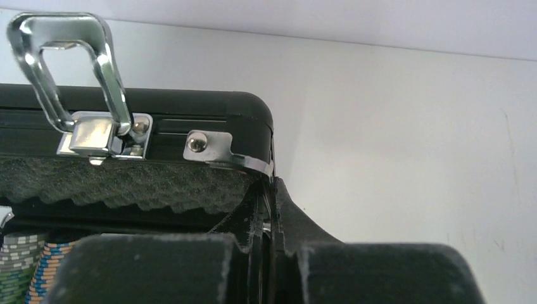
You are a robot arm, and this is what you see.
how far is the silver latch at (x=95, y=133) away from the gripper tips
A) 0.056 m
B) 0.084 m
C) 0.038 m
B)
